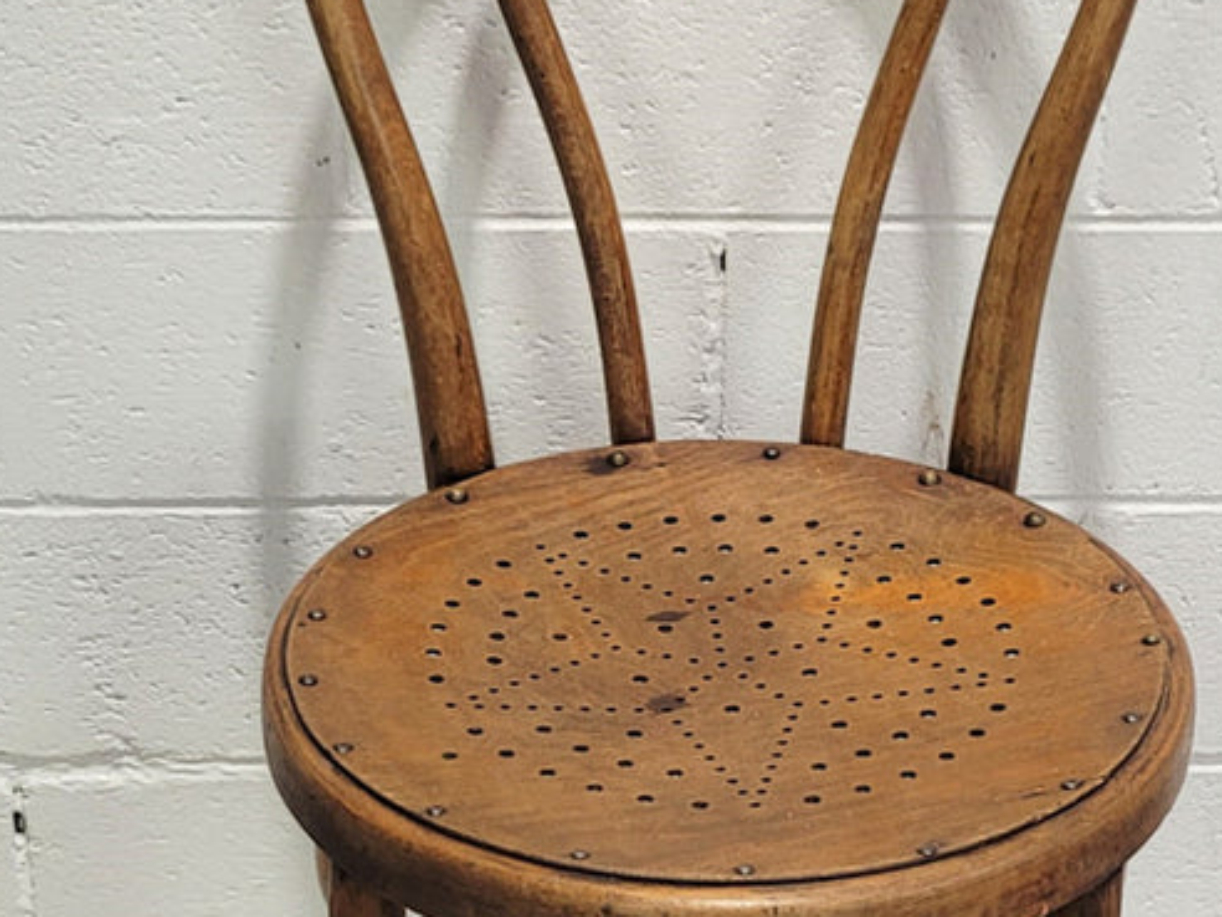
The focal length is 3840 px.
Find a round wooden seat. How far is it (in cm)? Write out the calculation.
Position in the image: (721, 679)
Edges: (279, 687), (1178, 669)
Span in the image = sqrt((1178 - 279)^2 + (687 - 669)^2) = 899 px
Real span ≈ 38.5 cm
Depth = focal length * real span / span in the image = 3840 * 38.5 / 899 = 164.4 cm
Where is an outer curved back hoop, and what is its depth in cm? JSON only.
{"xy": [917, 21], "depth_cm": 180.3}
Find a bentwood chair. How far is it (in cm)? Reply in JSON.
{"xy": [724, 597], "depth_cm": 172.0}
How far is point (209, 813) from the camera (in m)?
2.120
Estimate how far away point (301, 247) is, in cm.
196.6
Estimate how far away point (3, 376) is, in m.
1.993
